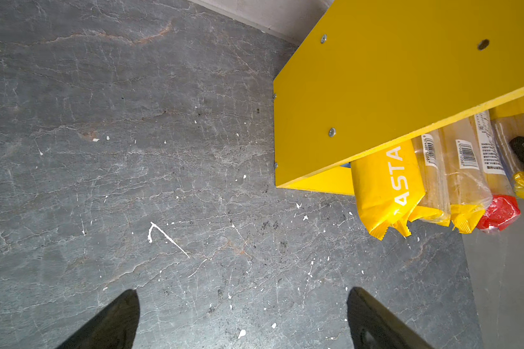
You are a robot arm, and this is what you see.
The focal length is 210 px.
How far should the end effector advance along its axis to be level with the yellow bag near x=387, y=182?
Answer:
0.130 meters
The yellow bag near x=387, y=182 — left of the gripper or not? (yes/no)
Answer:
No
